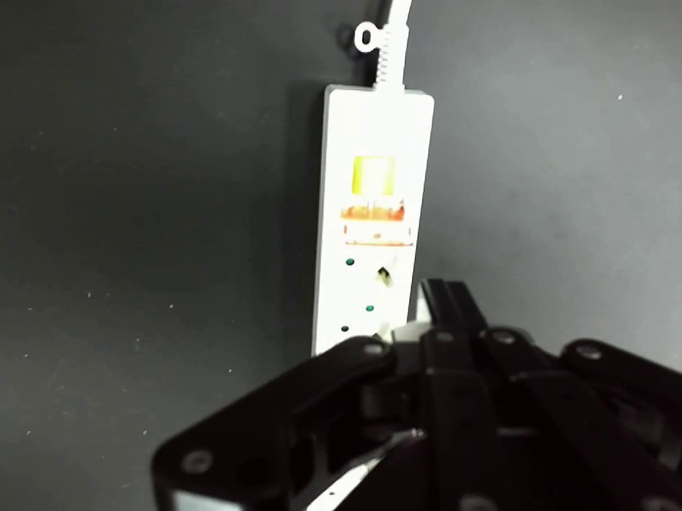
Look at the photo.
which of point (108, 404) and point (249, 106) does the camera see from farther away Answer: Point (108, 404) is farther.
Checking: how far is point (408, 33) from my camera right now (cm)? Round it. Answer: It's roughly 27cm from the lens.
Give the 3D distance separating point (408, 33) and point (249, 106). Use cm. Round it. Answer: My estimate is 9cm.
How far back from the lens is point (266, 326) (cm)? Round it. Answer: I'd say 32cm.
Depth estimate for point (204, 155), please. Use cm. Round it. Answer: 28cm from the camera.
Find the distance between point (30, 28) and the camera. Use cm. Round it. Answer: Close to 25cm.
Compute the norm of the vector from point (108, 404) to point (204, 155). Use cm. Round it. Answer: 18cm
